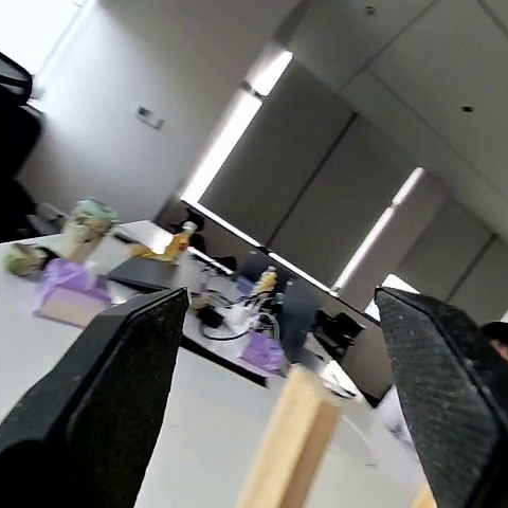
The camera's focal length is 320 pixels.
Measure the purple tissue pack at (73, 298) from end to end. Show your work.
Actual span: about 10.5 cm
Opposite edges: (67, 323), (82, 266)
Apparent span = sqrt((82 - 67)^2 + (323 - 266)^2) = 59 px
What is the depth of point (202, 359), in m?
0.709
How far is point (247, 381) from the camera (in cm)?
74.3
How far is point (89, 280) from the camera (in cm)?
54.4
